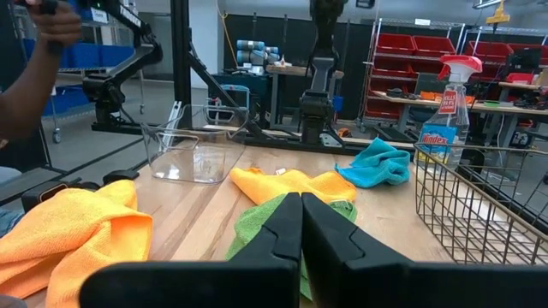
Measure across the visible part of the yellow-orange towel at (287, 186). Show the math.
Actual size ≈ 21.0 cm
Opposite edges: (238, 186), (354, 186)
Size in pixels = 354 − 238 = 116 px
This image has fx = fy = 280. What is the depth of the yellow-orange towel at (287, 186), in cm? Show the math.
Depth = focal length × actual size ÷ size in pixels = 280 × 21.0 ÷ 116 = 50.7 cm
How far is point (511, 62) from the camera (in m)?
3.46
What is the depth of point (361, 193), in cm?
53.8
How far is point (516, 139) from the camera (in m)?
3.47
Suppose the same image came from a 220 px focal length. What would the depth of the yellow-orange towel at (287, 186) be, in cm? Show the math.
Depth = focal length × actual size ÷ size in pixels = 220 × 21.0 ÷ 116 = 39.8 cm
